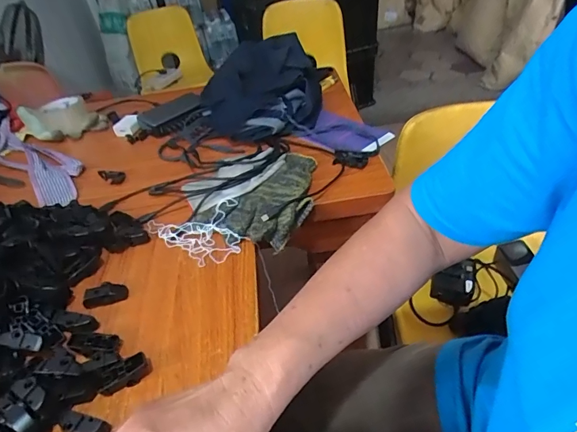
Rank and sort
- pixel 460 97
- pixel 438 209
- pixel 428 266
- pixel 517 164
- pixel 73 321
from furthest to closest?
pixel 460 97
pixel 73 321
pixel 428 266
pixel 438 209
pixel 517 164

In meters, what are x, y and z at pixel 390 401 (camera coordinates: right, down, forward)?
(0.107, 0.195, 0.425)

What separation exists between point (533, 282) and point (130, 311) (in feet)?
1.244

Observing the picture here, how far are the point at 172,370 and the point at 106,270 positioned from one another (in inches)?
6.88

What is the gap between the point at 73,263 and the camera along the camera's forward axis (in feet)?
1.609

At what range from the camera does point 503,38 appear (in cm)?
245.8

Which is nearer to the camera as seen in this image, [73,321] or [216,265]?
[73,321]

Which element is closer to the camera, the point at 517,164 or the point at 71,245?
the point at 517,164

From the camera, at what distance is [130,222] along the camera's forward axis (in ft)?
1.741

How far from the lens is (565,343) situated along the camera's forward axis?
242 millimetres

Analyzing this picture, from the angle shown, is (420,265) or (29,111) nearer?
(420,265)

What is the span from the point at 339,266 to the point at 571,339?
0.538ft

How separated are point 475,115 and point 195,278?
559 millimetres

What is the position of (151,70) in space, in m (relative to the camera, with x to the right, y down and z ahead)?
(-0.724, -0.768, 2.134)

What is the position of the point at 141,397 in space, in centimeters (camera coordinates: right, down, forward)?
(-13.2, 16.3, 36.4)

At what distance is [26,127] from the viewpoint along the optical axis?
812mm

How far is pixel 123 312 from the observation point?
439 mm

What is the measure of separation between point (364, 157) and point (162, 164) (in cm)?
33.1

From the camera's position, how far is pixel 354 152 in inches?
24.58

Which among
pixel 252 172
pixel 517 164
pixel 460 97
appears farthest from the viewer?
pixel 460 97

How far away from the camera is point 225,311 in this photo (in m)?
0.424

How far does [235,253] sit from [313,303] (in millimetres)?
190

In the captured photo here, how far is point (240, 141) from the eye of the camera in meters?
0.685
